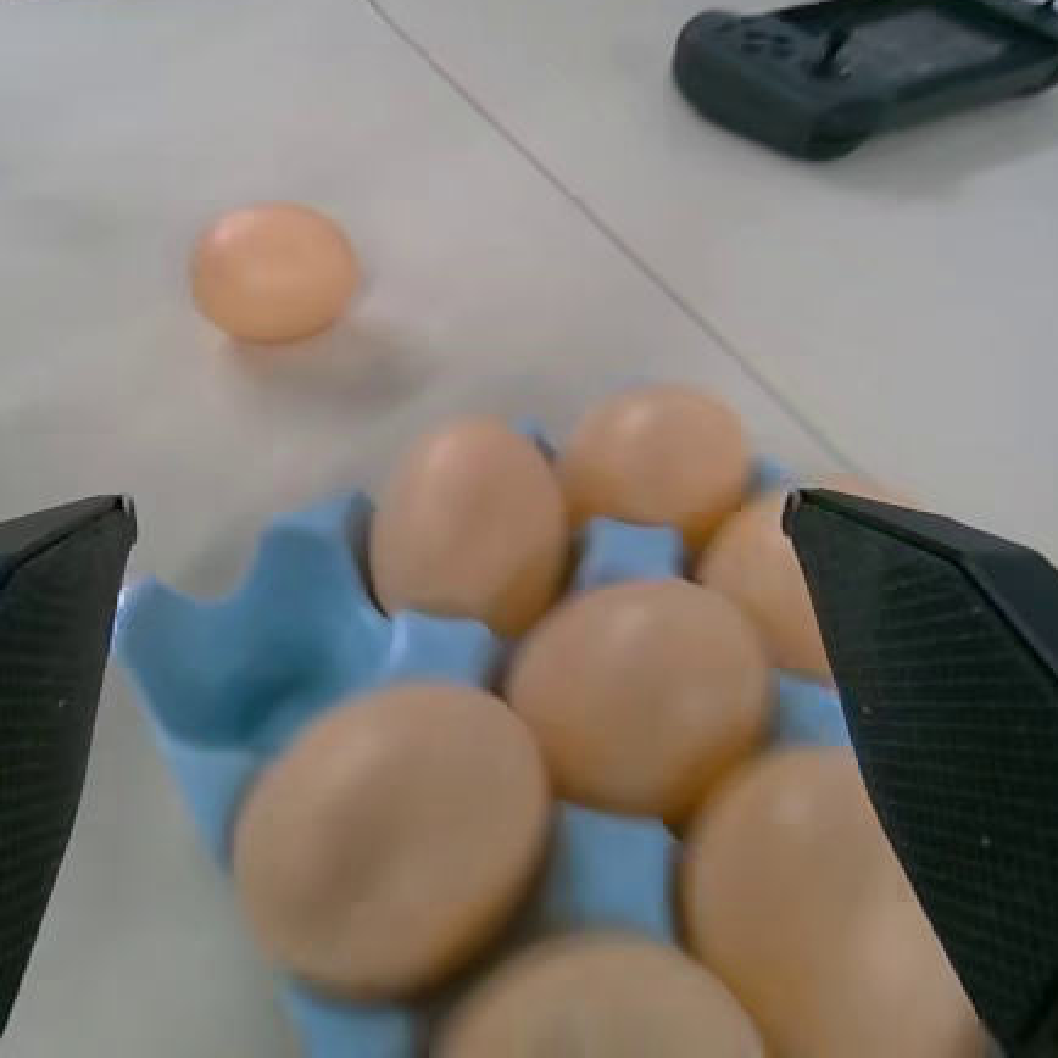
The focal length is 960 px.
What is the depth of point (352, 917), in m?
0.13
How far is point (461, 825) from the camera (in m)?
0.14
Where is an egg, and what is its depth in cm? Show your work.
Pixel: (393, 837)
Opposite edges: (274, 958), (516, 717)
Size in pixels = sqrt((516 - 274)^2 + (958 - 717)^2) = 342 px
Actual size ≈ 4.9 cm
Distance from the camera = focal length * actual size / size in pixels = 960 * 4.9 / 342 = 13.8 cm
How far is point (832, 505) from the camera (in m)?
0.10
